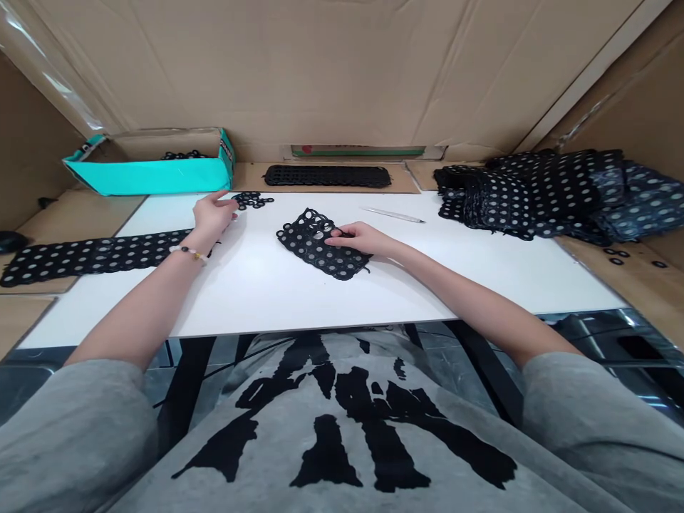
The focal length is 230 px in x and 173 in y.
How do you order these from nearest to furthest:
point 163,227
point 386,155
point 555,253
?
point 163,227
point 555,253
point 386,155

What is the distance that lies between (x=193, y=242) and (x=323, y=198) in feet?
1.031

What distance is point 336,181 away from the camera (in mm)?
565

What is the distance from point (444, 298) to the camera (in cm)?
35.2

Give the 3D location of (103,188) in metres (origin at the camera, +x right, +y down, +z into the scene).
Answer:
(-0.501, -0.191, 0.438)

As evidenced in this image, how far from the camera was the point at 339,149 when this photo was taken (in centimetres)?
66.7

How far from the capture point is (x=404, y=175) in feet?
2.065

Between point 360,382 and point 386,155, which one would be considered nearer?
point 360,382

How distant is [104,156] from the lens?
0.489 m

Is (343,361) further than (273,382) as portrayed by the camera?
Yes

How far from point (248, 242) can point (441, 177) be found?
21.39 inches

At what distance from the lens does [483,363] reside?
1.373 ft

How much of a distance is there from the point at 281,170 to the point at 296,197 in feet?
0.438

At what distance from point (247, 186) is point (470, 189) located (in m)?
0.508

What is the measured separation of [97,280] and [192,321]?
0.188m

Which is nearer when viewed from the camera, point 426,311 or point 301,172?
point 426,311

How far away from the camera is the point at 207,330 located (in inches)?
12.02

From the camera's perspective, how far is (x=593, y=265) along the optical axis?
1.513ft

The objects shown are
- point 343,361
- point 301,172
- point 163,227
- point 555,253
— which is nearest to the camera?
point 343,361

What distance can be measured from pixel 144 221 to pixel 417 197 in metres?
0.613

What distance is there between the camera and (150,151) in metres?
0.531

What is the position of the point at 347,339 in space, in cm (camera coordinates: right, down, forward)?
(0.9, 18.2, 38.6)

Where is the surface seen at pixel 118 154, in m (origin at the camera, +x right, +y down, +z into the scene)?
(-0.550, -0.336, 0.515)
